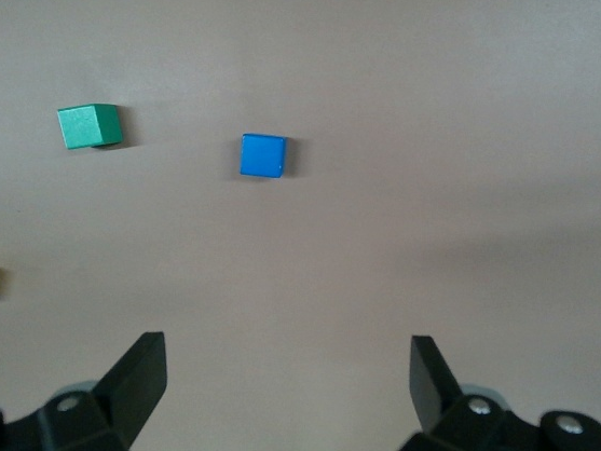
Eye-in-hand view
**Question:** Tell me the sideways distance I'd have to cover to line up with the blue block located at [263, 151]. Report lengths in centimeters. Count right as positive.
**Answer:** -5.4

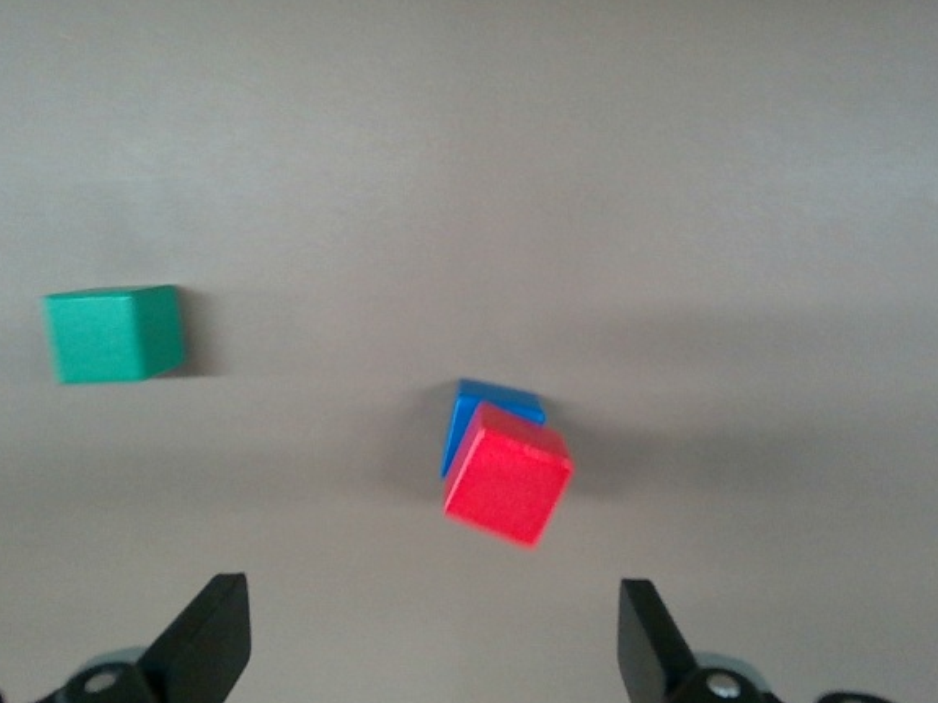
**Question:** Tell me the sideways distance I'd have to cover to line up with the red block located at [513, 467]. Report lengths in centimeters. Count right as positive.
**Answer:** +2.6

